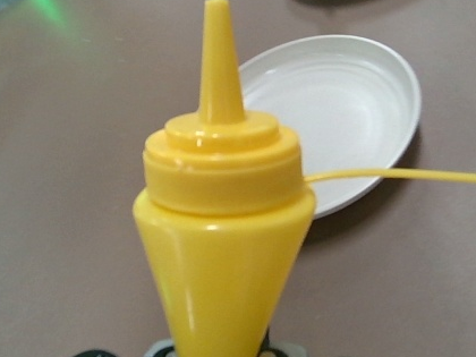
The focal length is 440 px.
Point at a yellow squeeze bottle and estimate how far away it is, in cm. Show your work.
Pixel: (224, 209)
Edge pixels: (141, 238), (311, 191)
Apparent size = sqrt((311 - 141)**2 + (238 - 191)**2) = 176 px
Real size ~ 4.0 cm
Depth = focal length * real size / apparent size = 440 * 4.0 / 176 = 10.0 cm
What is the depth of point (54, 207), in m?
0.443
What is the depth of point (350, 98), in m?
0.374
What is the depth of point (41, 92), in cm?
61.9
